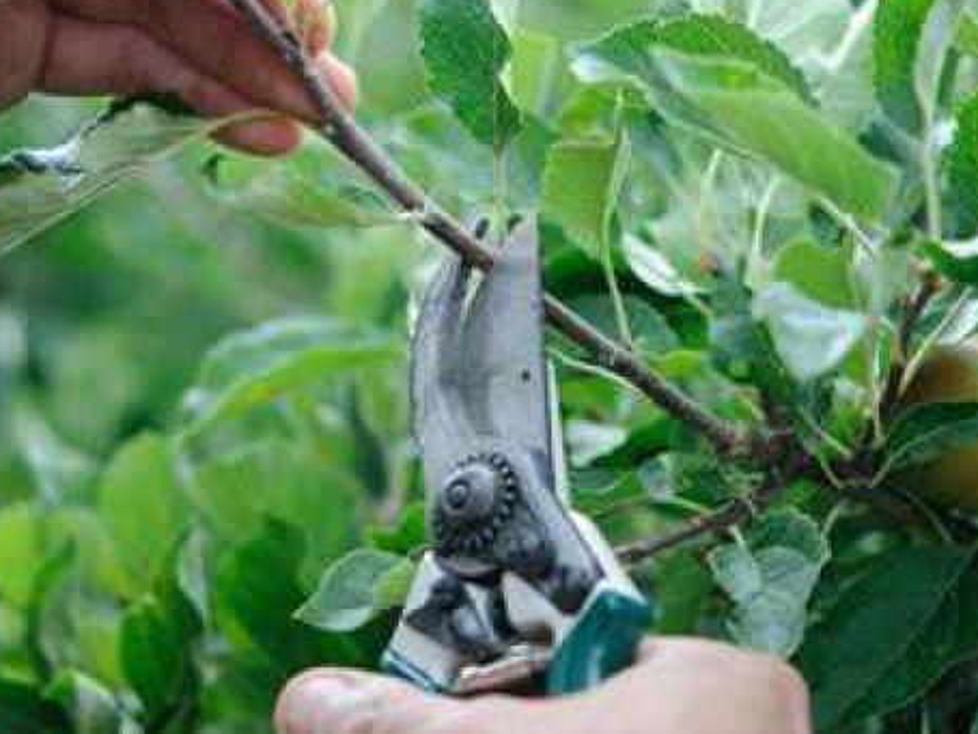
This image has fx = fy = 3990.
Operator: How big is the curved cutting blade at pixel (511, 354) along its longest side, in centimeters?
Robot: 6.3 cm
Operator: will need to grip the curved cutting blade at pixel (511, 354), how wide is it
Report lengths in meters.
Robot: 0.020 m
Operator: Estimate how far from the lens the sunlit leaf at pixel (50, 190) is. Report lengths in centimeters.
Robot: 97.9 cm
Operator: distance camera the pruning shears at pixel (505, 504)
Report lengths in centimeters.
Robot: 93.9 cm
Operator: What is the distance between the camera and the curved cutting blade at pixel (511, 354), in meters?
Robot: 0.956 m
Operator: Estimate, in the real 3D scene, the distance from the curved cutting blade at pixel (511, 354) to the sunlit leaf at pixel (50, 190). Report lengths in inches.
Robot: 4.8 in
